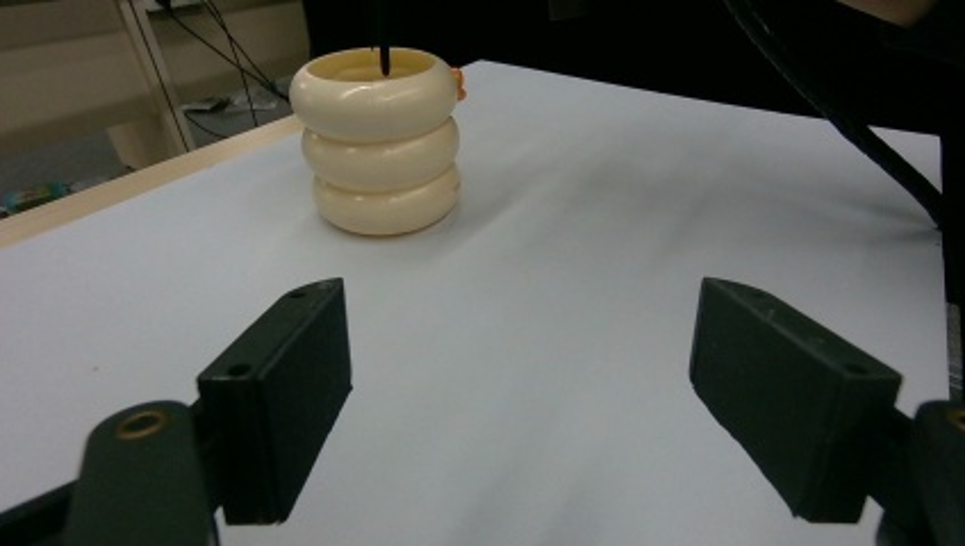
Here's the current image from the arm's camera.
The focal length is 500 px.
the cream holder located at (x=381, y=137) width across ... 9.7cm
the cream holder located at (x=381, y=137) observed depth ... 28.3cm
